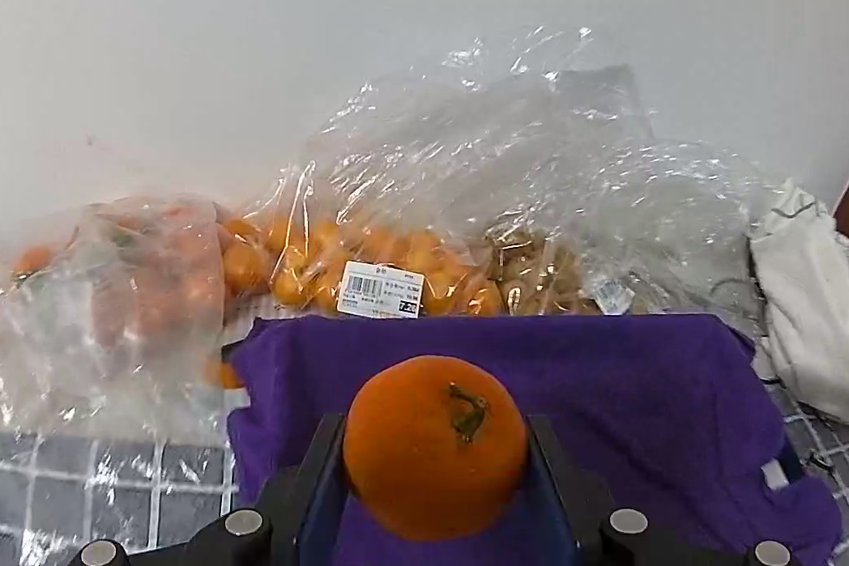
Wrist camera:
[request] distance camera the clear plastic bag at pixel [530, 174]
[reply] ~380 millimeters.
